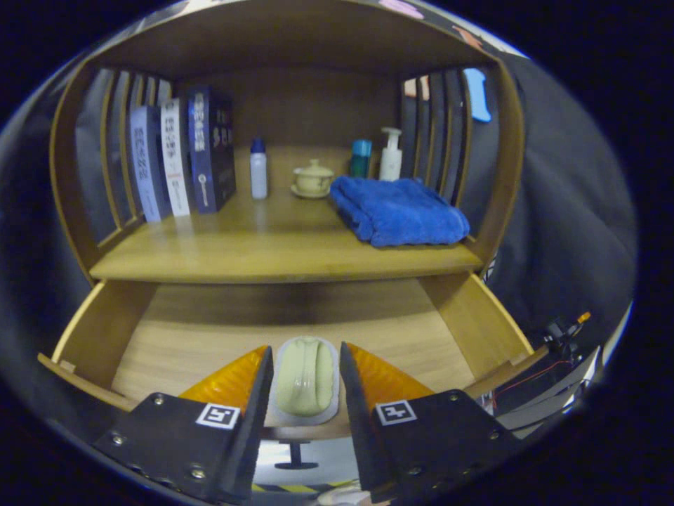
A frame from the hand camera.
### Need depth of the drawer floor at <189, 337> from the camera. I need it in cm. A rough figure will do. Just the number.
25

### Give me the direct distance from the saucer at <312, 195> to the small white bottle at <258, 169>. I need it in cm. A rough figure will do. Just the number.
12

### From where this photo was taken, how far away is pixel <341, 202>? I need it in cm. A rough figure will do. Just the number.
33

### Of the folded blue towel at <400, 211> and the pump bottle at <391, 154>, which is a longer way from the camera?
pump bottle

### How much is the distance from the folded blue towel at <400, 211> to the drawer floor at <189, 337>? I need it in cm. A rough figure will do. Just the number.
34

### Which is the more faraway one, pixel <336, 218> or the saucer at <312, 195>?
saucer at <312, 195>

